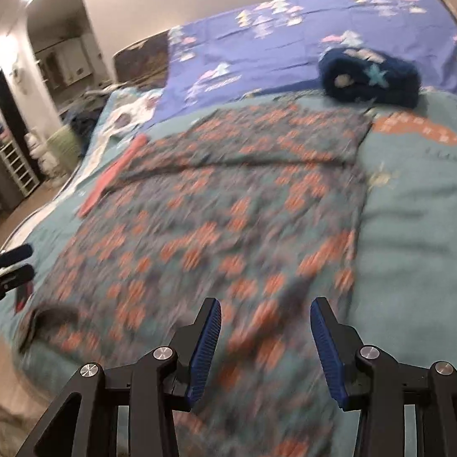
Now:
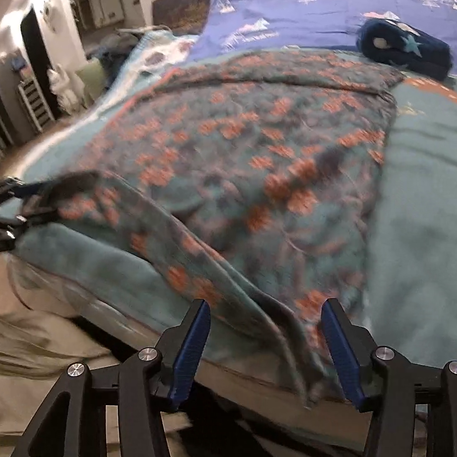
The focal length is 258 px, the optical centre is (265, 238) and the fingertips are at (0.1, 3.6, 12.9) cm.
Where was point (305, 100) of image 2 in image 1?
[264, 198]
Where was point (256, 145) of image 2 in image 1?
[216, 281]
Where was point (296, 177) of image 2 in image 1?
[258, 326]
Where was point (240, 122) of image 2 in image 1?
[197, 243]
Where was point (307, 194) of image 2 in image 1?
[272, 345]
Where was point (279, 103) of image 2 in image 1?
[236, 209]
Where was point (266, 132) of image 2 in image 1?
[224, 262]
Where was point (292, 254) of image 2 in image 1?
[265, 410]
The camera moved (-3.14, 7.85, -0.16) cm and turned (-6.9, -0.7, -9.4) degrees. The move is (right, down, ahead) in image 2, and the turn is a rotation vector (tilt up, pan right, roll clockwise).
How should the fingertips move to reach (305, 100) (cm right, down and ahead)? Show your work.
In image 1: (264, 198)
Lens distortion: too large to triangulate
Estimated depth ≈ 24.2 cm
Right of the camera ≈ 4.2 cm
Down from the camera ≈ -14.5 cm
Offset = (right, down, depth) − fingertips = (4.2, -14.5, 24.2) − (0.1, 3.6, 12.9) = (4.1, -18.1, 11.3) cm
Between the fingers? no
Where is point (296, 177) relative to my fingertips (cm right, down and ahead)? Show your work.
In image 1: (258, 326)
Lens distortion: small
With the camera's turn undone = (258, 326) rotated by (6.9, 0.7, 9.4) degrees = (250, 291)
Shift in y = 291 − 177 = 114 px
Pixels from centre = 291 − 238 = 53 px
Depth = (focal length × move down − pixels from centre × move ahead) ÷ shift = (258 × 7.85 − 53 × (-0.16)) ÷ 114 = (2025.3 − (-8.48)) ÷ 114 = 2033.78 ÷ 114 = 17.8 cm
Right of the camera = (x − centre x) × depth ÷ focal length = (296 − 265) × 17.8 ÷ 258 = 2.1 cm
Down from the camera = (y − centre y) × depth ÷ focal length = (177 − 238) × 17.8 ÷ 258 = -4.2 cm
Offset = (right, down, depth) − fingertips = (2.1, -4.2, 17.8) − (0.1, 3.6, 12.9) = (2.0, -7.8, 4.9) cm
Between the fingers? no
